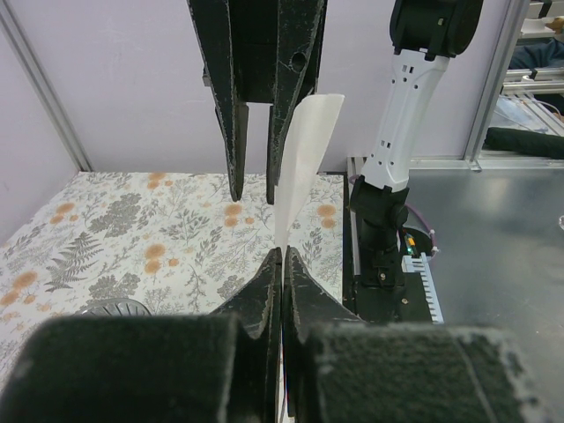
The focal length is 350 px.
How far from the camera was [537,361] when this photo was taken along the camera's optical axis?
46.1 centimetres

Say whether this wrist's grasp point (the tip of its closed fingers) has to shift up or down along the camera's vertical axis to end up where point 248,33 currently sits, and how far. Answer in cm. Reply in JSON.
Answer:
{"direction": "up", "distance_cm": 11.8}

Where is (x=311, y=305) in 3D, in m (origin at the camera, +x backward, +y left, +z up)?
(-0.087, -0.006, -0.023)

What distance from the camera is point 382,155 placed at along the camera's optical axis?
1.672 feet

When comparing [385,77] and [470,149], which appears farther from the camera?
[470,149]

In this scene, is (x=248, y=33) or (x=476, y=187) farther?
(x=476, y=187)

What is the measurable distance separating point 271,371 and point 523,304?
0.603m

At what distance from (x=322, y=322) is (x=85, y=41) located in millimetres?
908

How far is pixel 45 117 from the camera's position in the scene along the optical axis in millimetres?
834

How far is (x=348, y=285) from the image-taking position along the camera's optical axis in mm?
585

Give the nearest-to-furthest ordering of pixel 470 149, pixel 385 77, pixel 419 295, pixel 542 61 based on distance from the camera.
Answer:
1. pixel 419 295
2. pixel 385 77
3. pixel 470 149
4. pixel 542 61

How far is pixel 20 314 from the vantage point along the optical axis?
1.898 ft

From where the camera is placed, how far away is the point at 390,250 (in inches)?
23.84

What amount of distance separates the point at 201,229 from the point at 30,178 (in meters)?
0.447

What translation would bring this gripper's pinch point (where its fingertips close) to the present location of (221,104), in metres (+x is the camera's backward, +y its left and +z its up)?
(-0.040, 0.034, 0.079)

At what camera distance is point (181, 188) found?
32.76 inches

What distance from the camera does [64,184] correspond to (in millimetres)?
882

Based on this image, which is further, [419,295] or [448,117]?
[448,117]

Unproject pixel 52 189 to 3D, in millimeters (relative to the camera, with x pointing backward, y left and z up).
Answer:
(-855, 587, 59)

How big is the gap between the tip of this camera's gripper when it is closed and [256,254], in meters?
0.507

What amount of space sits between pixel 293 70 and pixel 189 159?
792 mm

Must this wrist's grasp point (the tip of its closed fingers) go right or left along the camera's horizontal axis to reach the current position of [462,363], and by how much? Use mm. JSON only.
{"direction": "right", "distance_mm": 18}

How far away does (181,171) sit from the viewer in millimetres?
948

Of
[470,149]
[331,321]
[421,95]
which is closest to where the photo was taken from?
[331,321]

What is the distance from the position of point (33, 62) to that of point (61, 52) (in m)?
0.071

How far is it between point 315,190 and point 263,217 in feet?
0.461

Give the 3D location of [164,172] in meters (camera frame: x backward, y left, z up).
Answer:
(-0.891, 0.318, 0.104)
